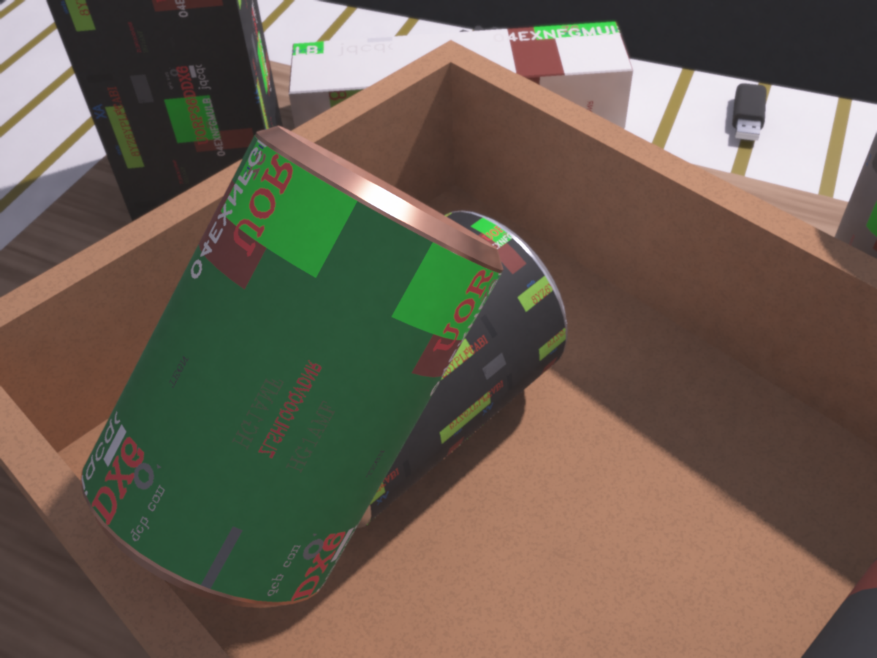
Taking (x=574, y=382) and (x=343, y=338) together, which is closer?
(x=343, y=338)

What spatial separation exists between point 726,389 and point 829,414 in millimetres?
40

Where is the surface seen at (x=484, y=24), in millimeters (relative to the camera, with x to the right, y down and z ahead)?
(47, -313, 931)

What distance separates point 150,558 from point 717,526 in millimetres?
208

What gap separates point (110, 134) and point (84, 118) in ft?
0.412

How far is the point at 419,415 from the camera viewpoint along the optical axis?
243 mm

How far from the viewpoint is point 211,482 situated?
21.5cm

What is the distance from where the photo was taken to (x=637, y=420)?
36.6 cm

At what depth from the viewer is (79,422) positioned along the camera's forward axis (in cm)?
36.6

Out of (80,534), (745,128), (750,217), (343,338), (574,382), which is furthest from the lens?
(745,128)

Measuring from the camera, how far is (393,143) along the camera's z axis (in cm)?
41.4

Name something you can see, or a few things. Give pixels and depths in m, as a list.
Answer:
- USB stick (749, 110): 0.487 m

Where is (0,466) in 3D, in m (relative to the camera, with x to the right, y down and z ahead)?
(-0.177, 0.056, 0.366)

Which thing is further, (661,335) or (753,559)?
(661,335)

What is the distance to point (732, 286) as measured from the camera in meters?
0.361

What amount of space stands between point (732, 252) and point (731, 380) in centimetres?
5.8

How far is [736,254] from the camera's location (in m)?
0.350

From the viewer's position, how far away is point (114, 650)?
0.314 m
